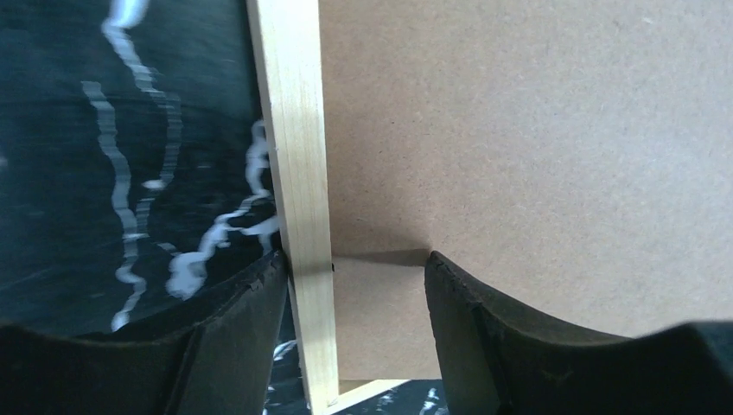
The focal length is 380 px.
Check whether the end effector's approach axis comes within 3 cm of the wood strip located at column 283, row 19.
Nope
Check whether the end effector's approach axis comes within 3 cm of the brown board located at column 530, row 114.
Nope
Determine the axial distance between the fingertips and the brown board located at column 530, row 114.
44 mm
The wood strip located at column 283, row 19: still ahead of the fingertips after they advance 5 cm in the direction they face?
Nope
